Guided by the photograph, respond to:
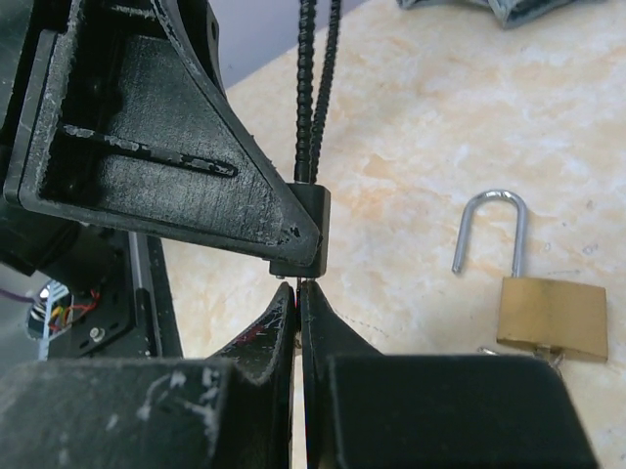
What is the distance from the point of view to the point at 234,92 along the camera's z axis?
1.909 feet

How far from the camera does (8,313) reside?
0.462m

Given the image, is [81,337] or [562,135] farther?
[81,337]

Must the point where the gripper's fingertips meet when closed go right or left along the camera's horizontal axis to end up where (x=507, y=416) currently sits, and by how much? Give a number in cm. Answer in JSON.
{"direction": "right", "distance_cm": 2.0}

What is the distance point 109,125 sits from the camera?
0.114 meters

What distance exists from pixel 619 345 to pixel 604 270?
0.165 ft

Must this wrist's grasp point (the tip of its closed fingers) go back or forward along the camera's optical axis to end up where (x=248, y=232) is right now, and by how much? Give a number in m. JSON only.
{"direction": "back", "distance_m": 0.033}

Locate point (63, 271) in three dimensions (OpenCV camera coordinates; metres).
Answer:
(-0.249, 0.033, 0.379)

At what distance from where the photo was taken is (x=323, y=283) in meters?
0.323

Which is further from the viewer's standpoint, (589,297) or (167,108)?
(589,297)

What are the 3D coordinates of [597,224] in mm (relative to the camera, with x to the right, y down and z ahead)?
(199, -9, 265)

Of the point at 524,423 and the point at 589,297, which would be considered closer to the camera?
the point at 524,423

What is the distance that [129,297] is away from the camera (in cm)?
39.0

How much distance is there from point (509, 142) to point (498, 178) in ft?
0.140

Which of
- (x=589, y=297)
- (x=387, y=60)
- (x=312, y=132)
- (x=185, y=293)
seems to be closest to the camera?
(x=312, y=132)

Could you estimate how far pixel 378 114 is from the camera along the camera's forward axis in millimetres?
423

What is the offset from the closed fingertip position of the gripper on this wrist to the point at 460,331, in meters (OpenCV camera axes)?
(0.104, 0.044, 0.110)

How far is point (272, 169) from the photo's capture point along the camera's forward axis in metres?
0.117

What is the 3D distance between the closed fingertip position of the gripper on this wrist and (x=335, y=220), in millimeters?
214

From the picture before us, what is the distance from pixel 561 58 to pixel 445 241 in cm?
23.3

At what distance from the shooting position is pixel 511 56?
39.6cm

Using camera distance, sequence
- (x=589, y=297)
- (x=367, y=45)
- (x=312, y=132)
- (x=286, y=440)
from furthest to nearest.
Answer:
(x=367, y=45) > (x=589, y=297) > (x=312, y=132) > (x=286, y=440)

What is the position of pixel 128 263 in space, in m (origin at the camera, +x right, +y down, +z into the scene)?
(-0.207, 0.029, 0.429)

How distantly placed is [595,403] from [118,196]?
0.844 ft

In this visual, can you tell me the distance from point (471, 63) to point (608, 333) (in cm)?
30.9

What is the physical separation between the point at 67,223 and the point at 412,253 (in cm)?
31.9

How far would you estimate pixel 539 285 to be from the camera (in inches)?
9.46
